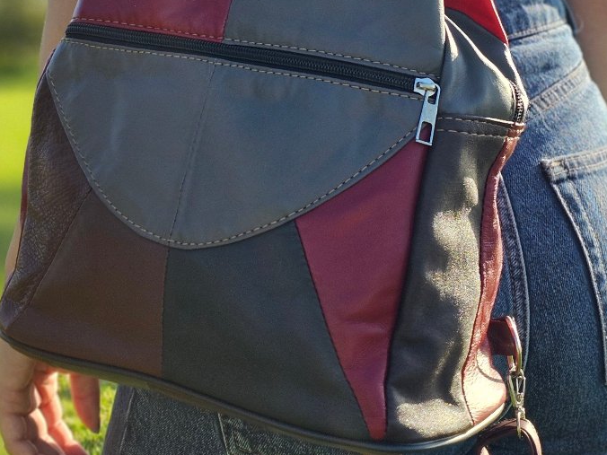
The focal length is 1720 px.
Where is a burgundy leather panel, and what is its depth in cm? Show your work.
Pixel: (380, 263)
Edges: (371, 435), (377, 167)
Size in the image = √((377 - 371)² + (435 - 167)²) = 268 px
Actual size ≈ 13.9 cm
Distance = focal length · actual size / size in the image = 1720 · 13.9 / 268 = 89.2 cm
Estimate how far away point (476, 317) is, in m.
0.922
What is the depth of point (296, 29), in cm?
91.6
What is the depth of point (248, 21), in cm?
92.3
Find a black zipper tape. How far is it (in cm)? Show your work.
Pixel: (246, 54)
Edges: (68, 28), (415, 83)
Size in the image = √((415 - 68)² + (83 - 28)²) = 351 px
Actual size ≈ 18.7 cm
Distance = focal length · actual size / size in the image = 1720 · 18.7 / 351 = 91.6 cm
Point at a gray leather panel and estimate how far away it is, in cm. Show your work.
Pixel: (215, 138)
Edges: (65, 126), (393, 150)
Size in the image = √((393 - 65)² + (150 - 126)²) = 329 px
Actual size ≈ 17.4 cm
Distance = focal length · actual size / size in the image = 1720 · 17.4 / 329 = 91.0 cm
